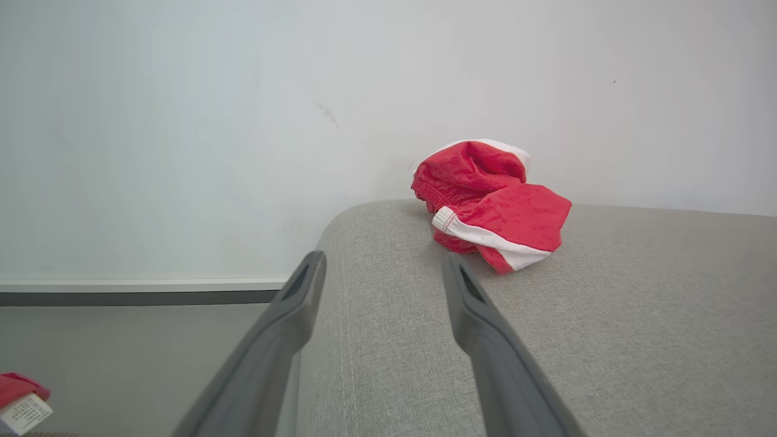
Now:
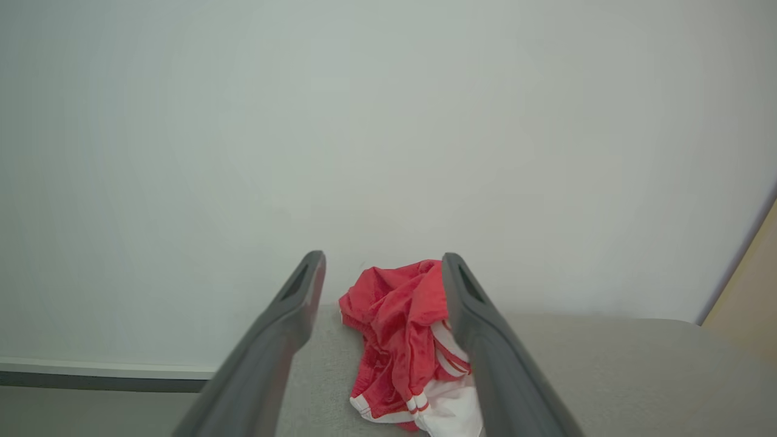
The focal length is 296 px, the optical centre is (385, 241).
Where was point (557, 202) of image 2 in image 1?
[639, 75]
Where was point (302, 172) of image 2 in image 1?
[342, 54]
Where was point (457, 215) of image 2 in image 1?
[520, 97]
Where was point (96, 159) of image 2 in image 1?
[126, 60]
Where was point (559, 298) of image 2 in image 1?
[631, 195]
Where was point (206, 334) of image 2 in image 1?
[264, 246]
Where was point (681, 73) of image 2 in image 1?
out of view
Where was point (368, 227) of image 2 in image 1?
[419, 118]
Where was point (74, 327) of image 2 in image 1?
[141, 246]
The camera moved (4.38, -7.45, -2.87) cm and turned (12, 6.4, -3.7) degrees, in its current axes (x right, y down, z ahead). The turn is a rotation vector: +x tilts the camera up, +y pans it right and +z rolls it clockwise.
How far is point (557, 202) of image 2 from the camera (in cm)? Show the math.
Same point in image 1: (639, 75)
Lens distortion: too large to triangulate
Estimated depth ≈ 66.2 cm
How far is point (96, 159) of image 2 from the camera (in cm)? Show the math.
Same point in image 1: (126, 60)
Lens distortion: too large to triangulate
Estimated depth ≈ 45.4 cm
